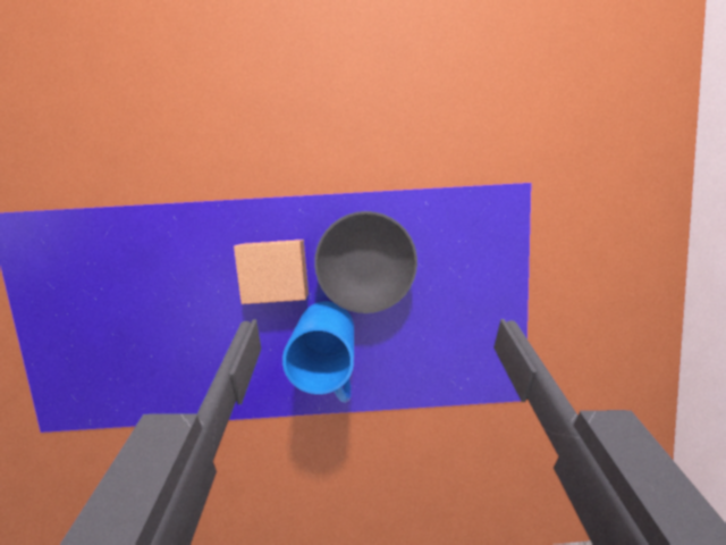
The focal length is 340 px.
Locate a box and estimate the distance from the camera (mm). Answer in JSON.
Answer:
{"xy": [271, 271], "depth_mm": 410}

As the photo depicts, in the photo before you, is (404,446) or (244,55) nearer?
(244,55)

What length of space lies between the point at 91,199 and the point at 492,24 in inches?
21.15

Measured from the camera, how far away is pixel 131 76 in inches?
15.90

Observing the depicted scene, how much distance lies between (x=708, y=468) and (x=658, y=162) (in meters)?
0.41

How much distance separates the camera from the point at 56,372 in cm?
46.1

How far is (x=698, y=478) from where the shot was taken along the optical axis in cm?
47.2

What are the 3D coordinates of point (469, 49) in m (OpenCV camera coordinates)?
(0.128, -0.268, 0.407)

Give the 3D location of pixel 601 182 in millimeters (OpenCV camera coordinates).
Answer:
(308, -116, 437)

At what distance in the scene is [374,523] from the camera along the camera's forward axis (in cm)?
51.5

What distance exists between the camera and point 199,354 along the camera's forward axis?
1.515 ft

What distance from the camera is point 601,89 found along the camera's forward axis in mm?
418

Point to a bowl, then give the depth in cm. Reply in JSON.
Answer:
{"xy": [365, 261], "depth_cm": 44.1}

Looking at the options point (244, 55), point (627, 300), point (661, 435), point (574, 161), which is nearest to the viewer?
point (244, 55)

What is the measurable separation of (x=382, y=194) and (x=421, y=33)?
7.59 inches

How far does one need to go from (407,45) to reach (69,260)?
1.649 feet

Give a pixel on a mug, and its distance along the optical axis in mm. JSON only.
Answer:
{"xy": [321, 351], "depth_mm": 461}

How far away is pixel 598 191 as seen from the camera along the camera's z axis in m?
0.44

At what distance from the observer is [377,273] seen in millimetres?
444

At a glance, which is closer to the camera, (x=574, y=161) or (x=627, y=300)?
(x=574, y=161)
